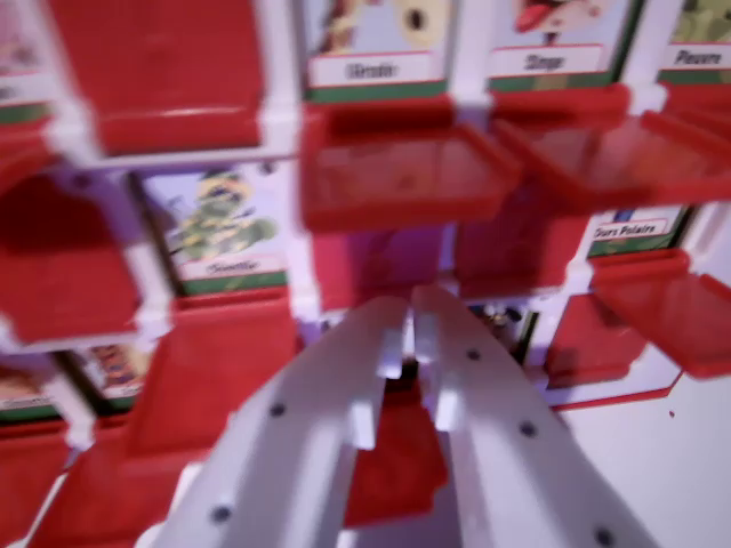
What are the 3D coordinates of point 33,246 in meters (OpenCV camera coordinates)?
(-0.060, -0.002, 0.071)

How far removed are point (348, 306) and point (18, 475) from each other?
0.309 feet

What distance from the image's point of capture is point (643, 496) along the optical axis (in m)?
0.133

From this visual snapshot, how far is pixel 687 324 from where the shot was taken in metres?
0.078

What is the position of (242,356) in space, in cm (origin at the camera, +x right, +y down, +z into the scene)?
(-2.5, 1.9, 7.8)

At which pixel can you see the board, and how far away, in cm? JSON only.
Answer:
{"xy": [286, 137], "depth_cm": 6.5}

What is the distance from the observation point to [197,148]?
0.065 meters

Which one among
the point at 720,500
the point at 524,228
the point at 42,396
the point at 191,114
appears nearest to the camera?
the point at 191,114

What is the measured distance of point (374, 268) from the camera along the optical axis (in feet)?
0.278

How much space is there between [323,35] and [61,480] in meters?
0.119

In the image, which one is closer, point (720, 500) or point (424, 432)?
point (424, 432)

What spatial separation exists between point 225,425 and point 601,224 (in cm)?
9.2

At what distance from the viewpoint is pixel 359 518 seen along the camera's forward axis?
8.5cm

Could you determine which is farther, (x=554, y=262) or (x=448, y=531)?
(x=448, y=531)

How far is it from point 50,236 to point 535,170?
0.081m

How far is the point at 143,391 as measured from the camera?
2.79 inches

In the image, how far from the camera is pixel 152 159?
0.210ft

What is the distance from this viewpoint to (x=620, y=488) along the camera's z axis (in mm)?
133
